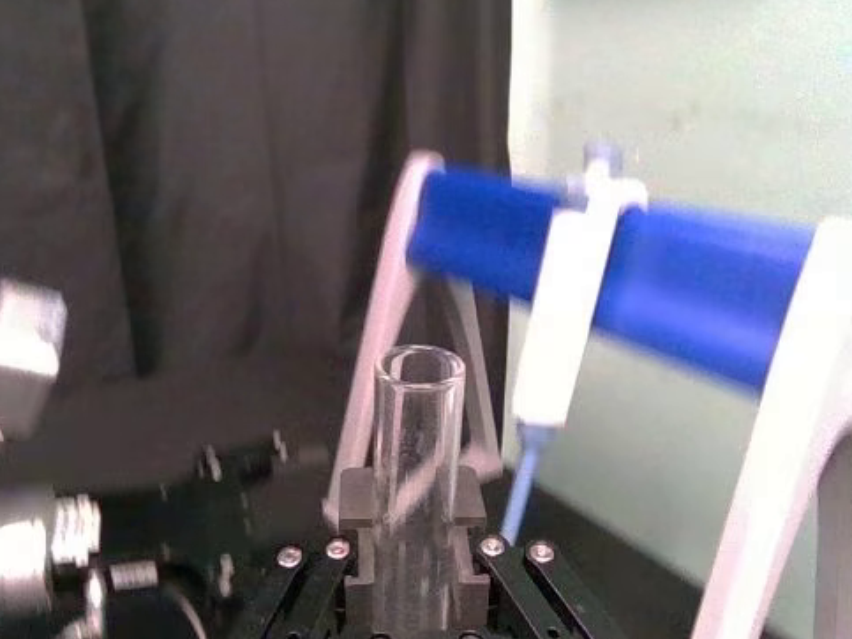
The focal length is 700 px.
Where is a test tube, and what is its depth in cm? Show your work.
Position in the image: (397, 581)
Opposite edges: (377, 489), (454, 490)
Apparent span = sqrt((454 - 377)**2 + (490 - 489)**2) = 77 px
Actual span ~ 1.6 cm
Depth = focal length * actual span / apparent span = 700 * 1.6 / 77 = 14.5 cm
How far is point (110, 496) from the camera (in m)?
0.36
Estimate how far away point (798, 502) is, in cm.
27.2
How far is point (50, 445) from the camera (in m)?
0.65
